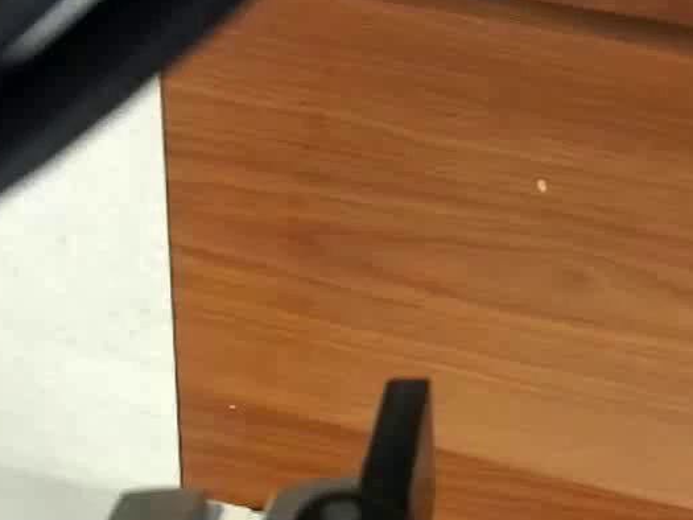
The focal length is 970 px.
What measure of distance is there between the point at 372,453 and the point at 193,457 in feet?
1.65

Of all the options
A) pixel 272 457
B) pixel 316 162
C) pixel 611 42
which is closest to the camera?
pixel 611 42

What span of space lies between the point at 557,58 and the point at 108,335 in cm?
131.3

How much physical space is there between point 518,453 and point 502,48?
0.23 meters

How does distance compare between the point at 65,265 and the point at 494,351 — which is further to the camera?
the point at 65,265

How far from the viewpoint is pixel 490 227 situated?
481mm

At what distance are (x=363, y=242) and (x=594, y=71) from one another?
15.1 cm

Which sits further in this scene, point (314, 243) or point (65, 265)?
point (65, 265)

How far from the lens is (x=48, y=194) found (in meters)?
1.55

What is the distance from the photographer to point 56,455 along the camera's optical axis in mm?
1819

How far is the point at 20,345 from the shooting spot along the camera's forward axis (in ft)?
5.65

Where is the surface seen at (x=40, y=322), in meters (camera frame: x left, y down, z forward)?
(0.480, 0.104, 1.680)

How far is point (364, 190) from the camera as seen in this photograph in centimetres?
49.7

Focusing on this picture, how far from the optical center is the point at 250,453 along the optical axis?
600 millimetres

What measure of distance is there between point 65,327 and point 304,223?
4.036ft

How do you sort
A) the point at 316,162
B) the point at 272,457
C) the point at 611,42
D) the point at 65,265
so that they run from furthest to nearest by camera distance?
the point at 65,265
the point at 272,457
the point at 316,162
the point at 611,42

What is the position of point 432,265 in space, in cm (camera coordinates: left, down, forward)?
(-4.5, 0.3, 50.2)

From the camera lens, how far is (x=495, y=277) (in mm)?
492

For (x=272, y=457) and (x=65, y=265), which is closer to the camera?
(x=272, y=457)

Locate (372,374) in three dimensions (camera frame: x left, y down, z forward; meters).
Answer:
(-0.015, 0.064, 0.545)

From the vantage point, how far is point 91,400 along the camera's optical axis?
172.6 centimetres

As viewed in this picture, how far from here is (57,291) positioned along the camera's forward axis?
1636 millimetres

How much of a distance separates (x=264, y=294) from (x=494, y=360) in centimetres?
13.1
